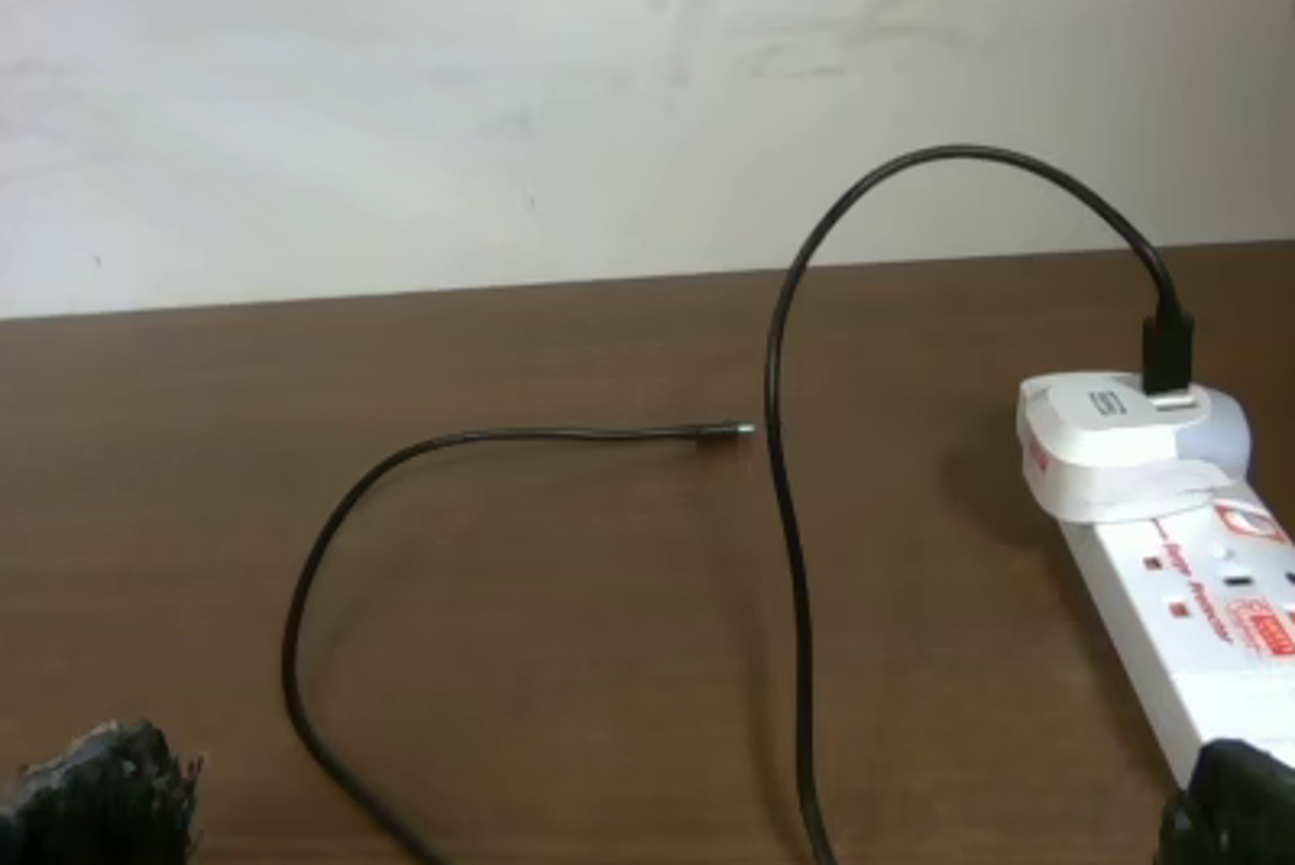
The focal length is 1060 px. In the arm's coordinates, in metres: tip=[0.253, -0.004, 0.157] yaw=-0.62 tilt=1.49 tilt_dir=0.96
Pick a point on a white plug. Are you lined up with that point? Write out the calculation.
White plug: at (1254, 662)
Going straight down, the gripper lands: below the image
Gap right in the image ~ 0.147 m
Gap up in the image ~ 0.155 m
Image right, in the arm's axes = (cos(yaw), sin(yaw)) = (cos(-0.62), sin(-0.62)) = (0.814, -0.581)
Image up, in the arm's axes = (-sin(yaw), cos(yaw)) = (0.581, 0.814)
Move = gap right * image right + gap up * image up = 0.147 * (0.814, -0.581) + 0.155 * (0.581, 0.814) = (0.210, 0.041) m
Goal = tip + move = (0.253, -0.004) + (0.210, 0.041) = (0.463, 0.037) m
Distance to move = sqrt(0.210**2 + 0.041**2) = 0.214 m
Lined up (within 0.02 m)? 0.214 >= 0.02, so no
